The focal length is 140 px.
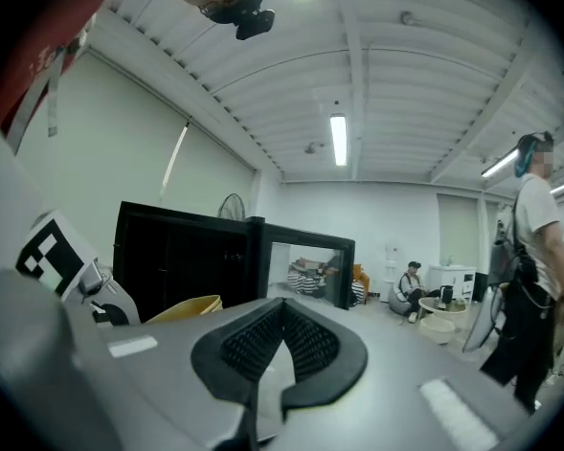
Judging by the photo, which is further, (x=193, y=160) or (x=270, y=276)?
(x=193, y=160)

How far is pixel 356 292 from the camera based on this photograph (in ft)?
7.339

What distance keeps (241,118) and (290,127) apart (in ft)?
2.708

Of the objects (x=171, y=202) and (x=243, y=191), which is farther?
(x=243, y=191)

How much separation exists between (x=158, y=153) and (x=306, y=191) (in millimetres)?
3129

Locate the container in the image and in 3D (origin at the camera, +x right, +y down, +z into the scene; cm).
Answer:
[187,309], at (-18.5, 16.3, 22.8)

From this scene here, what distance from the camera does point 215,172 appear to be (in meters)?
2.217

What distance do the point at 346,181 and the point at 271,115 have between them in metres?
2.268

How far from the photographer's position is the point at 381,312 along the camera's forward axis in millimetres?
1828

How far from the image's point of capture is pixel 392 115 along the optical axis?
4.590 ft

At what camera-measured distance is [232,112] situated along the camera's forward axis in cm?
189.8

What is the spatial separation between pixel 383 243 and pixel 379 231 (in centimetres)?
28.0

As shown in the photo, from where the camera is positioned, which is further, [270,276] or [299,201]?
[299,201]

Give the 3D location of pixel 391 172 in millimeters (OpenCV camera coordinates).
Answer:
(2473, -1211, 2707)

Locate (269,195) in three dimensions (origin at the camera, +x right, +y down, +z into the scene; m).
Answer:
(-0.300, -0.715, 3.425)

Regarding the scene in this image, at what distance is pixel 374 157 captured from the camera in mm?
2397

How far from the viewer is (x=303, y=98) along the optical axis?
154.5 centimetres

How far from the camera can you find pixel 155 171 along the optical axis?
137.4 cm
